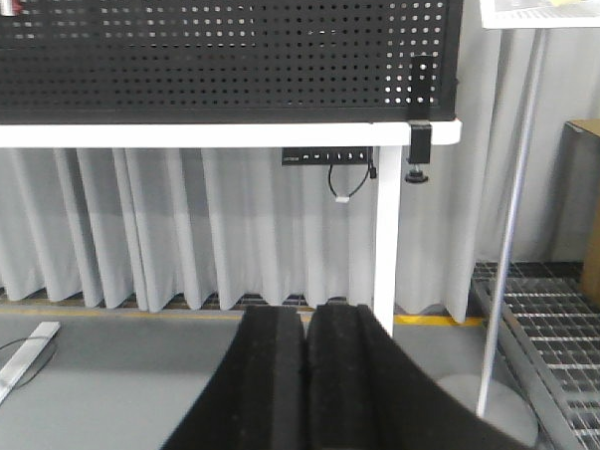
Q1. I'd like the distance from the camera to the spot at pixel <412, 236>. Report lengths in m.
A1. Approximately 1.57 meters.

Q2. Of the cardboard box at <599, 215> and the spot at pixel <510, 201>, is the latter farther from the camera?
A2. No.

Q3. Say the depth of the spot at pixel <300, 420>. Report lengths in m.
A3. Approximately 0.08 meters.

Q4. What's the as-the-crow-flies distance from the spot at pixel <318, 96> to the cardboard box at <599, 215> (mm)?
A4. Approximately 1012 millimeters.

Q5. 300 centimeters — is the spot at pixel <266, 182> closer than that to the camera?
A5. Yes.

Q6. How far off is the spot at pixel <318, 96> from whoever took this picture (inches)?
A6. Approximately 29 inches.

